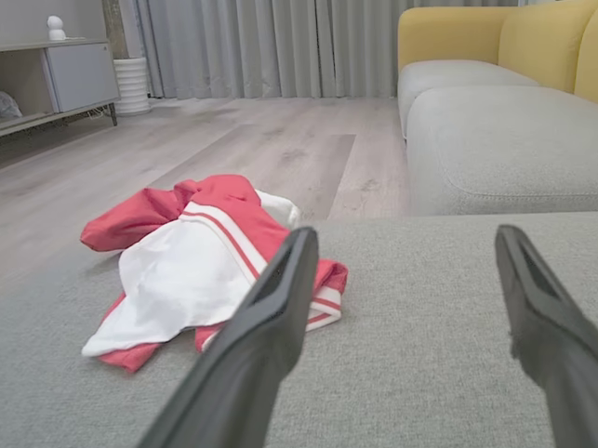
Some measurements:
How far do you reckon point (184, 14) is from point (460, 89)? Measure in feet. No need to be exact. Just the number.
10

What is the distance between the camera and point (460, 89)? Measure in feet. No need to be exact. Just the number.
5

Distance of point (526, 119) from the lens? Measure in feet. No need to be exact. Just the number.
3

How far apart are point (196, 91) and point (50, 0) in real space, point to point? Measure in feet. No need to be exact. Just the number.
4

